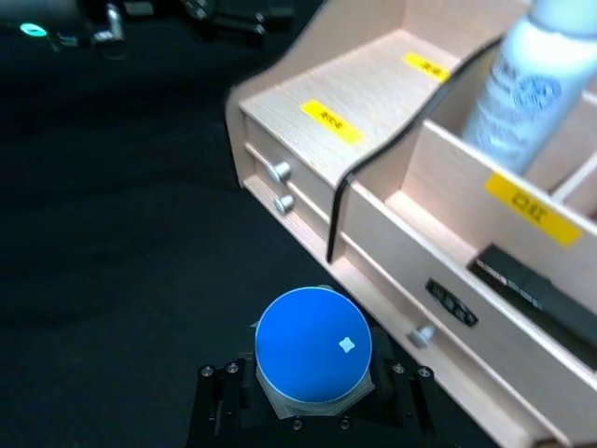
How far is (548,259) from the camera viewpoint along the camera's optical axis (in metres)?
0.193

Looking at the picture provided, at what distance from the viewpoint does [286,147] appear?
0.237 metres

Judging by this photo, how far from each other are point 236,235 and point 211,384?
0.171 metres

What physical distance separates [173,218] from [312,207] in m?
0.123

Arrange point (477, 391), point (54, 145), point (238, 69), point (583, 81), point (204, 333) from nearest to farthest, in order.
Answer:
point (583, 81)
point (477, 391)
point (204, 333)
point (54, 145)
point (238, 69)

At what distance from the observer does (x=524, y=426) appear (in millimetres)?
203

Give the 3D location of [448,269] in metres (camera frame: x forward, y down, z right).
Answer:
(0.175, 0.022, 0.073)

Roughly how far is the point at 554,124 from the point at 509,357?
11.7cm

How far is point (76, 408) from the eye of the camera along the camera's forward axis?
22.2 cm

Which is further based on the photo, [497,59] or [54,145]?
[54,145]

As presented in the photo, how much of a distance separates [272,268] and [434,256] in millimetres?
130

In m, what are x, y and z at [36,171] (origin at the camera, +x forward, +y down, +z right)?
(0.338, -0.049, -0.241)

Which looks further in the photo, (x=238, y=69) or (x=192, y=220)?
(x=238, y=69)

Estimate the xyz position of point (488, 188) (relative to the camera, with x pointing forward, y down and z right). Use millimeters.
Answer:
(200, -20, 105)

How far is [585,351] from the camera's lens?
182mm

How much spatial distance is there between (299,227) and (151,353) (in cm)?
13.8

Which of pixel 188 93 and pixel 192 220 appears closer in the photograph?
pixel 192 220

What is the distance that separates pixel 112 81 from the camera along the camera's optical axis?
0.422 m

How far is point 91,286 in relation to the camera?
0.882 feet

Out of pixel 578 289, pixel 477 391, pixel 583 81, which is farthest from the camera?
pixel 477 391

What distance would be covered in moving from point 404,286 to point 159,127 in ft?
0.952

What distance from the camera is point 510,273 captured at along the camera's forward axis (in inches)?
7.87

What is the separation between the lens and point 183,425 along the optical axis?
21.7 cm
